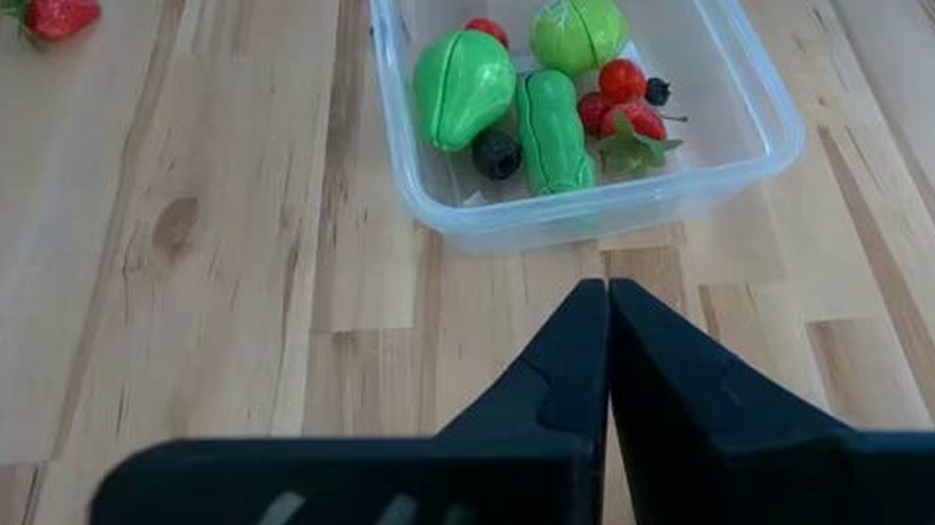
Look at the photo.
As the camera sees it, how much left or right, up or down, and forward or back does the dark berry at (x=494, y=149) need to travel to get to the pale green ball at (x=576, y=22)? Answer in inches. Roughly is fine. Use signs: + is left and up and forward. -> -2, 3, 1
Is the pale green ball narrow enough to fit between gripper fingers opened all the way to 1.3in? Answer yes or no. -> no
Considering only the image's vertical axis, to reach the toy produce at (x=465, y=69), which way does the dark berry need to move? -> up
